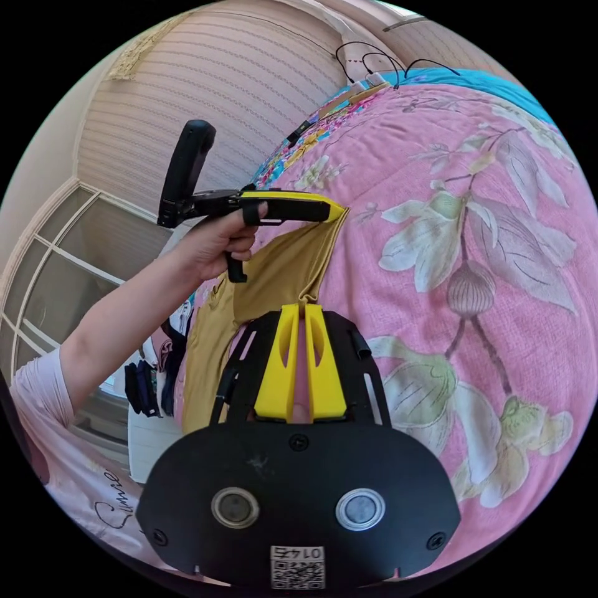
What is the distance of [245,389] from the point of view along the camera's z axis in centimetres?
6.5

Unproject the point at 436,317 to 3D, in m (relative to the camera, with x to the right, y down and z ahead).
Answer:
(0.088, 0.007, 0.093)

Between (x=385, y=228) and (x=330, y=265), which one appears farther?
(x=330, y=265)

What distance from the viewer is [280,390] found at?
2.58 inches

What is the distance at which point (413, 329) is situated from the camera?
103mm

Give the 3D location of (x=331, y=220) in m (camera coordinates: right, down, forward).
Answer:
(0.038, -0.105, 0.200)

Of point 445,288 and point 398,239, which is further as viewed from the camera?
point 398,239

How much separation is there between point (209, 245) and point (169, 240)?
7.156 feet

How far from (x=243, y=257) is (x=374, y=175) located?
0.207 metres

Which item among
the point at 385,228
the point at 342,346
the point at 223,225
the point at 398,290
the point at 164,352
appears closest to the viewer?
the point at 342,346

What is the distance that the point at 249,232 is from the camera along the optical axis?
196 mm

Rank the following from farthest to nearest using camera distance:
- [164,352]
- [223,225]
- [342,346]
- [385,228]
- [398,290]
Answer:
[164,352] → [223,225] → [385,228] → [398,290] → [342,346]

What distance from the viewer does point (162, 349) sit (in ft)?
2.383

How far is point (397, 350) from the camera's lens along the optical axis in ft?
0.346

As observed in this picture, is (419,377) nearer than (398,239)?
Yes

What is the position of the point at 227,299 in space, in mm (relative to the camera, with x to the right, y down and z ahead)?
(-200, -18, 454)

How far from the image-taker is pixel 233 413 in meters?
0.056

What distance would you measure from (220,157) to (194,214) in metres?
1.847

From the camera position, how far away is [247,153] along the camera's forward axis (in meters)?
1.251

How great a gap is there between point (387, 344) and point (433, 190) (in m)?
0.147

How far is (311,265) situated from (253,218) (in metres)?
0.084

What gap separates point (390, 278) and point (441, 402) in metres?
0.092

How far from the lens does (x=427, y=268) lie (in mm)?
103
